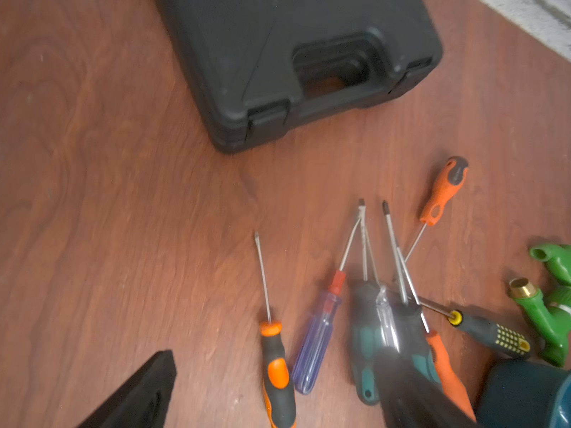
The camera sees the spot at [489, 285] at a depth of 30 cm.
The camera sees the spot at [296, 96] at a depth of 19 cm.
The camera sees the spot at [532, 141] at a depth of 37 cm.
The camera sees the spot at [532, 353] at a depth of 30 cm.
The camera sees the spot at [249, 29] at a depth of 18 cm.
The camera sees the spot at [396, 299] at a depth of 26 cm.
